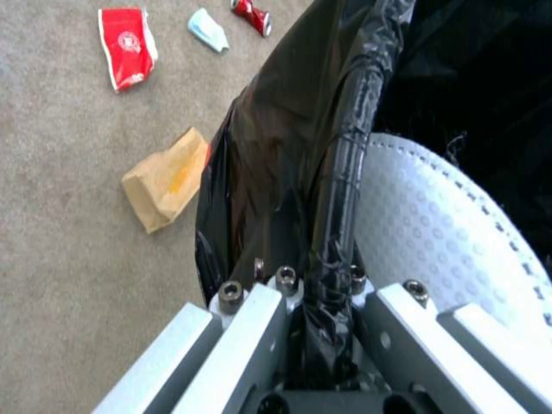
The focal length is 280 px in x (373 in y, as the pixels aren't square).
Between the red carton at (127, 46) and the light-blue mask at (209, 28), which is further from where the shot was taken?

light-blue mask

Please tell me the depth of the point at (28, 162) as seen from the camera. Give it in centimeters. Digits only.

45.4

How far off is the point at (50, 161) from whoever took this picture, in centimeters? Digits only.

47.1

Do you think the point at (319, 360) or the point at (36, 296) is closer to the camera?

point at (319, 360)

